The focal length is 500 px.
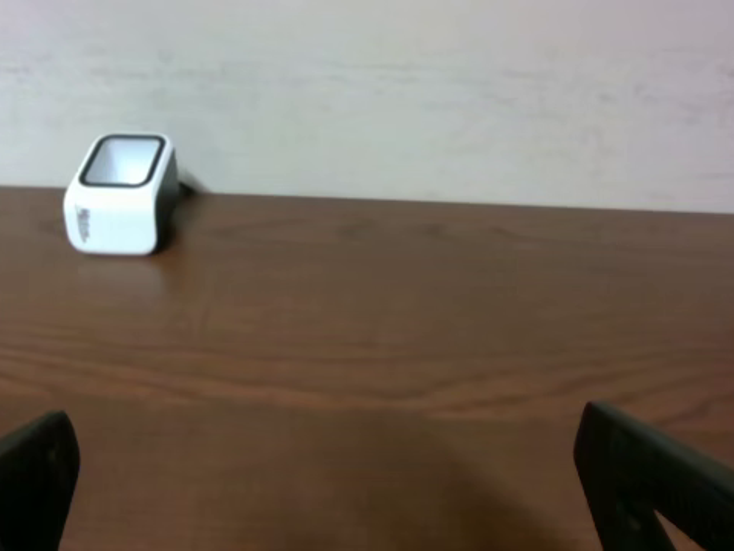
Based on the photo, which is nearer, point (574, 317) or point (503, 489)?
point (503, 489)

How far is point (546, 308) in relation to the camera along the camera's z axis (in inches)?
17.18

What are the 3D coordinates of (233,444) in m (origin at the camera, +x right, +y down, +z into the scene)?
(-0.080, 0.100, 0.287)

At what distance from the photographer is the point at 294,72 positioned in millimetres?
532

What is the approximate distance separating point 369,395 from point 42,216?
1.435 ft

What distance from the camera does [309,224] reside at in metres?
0.544

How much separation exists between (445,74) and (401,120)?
0.066 metres

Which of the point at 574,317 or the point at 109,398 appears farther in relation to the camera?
the point at 574,317

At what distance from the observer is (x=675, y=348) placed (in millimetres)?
402

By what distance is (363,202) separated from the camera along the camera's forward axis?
60.2cm

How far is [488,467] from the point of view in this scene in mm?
291

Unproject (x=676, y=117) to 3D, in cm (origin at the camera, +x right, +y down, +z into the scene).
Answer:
(33.9, -17.5, 57.9)

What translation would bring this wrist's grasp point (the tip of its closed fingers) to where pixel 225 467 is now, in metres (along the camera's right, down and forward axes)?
(-0.071, 0.074, 0.179)

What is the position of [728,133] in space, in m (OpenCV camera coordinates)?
(0.401, -0.158, 0.591)

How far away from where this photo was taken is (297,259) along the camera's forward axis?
47.6cm

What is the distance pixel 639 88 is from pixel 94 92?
602 millimetres

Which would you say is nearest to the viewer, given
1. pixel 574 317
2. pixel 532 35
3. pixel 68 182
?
pixel 574 317

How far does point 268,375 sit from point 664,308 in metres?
0.343

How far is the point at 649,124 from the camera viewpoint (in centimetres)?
58.1

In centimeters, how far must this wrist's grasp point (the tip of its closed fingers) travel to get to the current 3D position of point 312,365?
26.1

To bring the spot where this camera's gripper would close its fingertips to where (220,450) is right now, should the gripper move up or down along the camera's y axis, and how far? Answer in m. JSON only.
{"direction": "down", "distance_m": 0.068}

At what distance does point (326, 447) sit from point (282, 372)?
0.071m

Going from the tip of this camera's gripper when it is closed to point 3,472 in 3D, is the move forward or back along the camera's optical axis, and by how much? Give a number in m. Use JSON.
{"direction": "back", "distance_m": 0.025}

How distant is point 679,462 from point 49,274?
48.4 cm

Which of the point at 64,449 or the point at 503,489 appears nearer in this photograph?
the point at 64,449

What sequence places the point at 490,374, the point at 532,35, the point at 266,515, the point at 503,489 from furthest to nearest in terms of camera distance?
the point at 532,35
the point at 490,374
the point at 503,489
the point at 266,515

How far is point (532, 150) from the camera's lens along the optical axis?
0.590 meters
